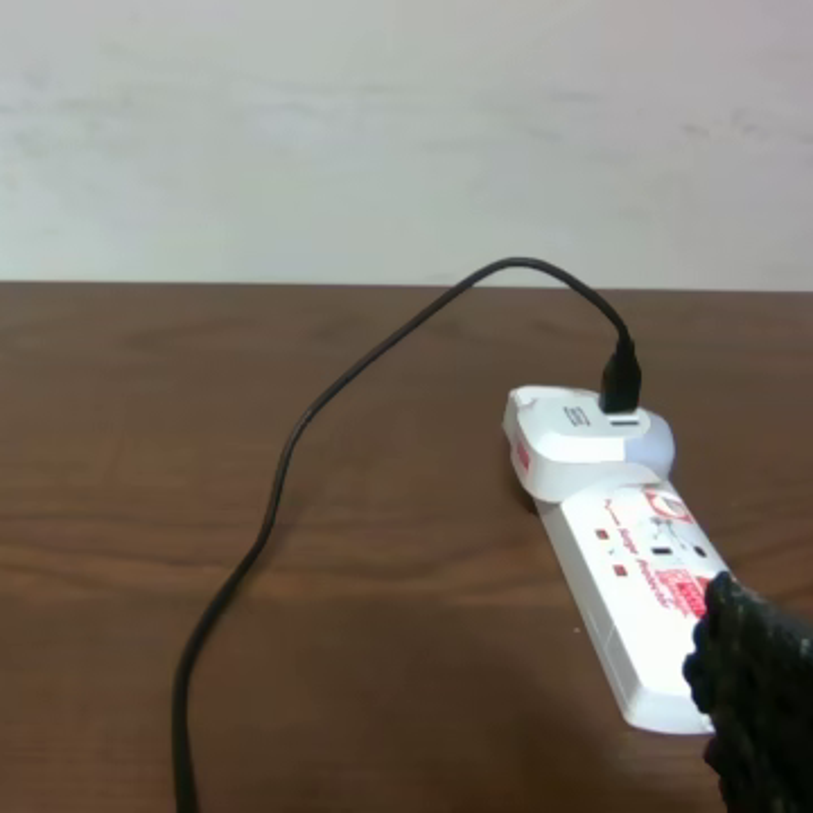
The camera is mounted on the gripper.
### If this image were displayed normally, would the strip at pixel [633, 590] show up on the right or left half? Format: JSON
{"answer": "right"}

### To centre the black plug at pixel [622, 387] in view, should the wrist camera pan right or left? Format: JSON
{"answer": "right"}

